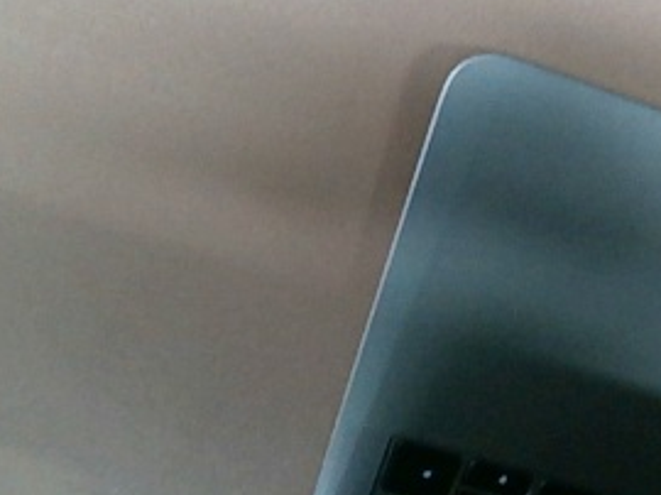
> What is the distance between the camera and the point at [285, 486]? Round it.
24 cm.
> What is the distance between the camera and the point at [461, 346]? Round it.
22 cm.
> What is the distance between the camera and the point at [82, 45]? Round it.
21 cm.
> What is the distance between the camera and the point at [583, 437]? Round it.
22 cm.
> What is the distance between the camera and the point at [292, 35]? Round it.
20 cm.
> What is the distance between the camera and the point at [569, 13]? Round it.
19 cm.
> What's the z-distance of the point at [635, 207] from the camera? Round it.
20 cm.
